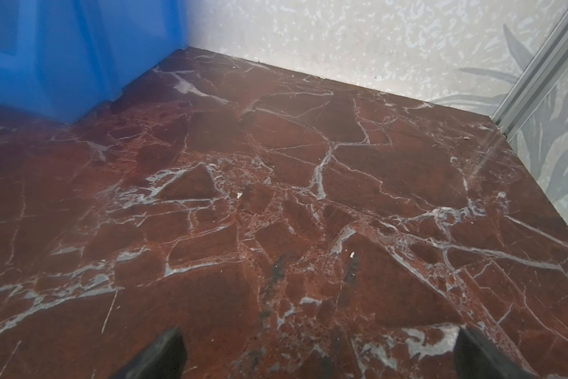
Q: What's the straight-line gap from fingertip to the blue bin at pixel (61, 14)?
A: 261mm
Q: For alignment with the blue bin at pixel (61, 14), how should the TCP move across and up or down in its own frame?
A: 177mm left / 100mm up
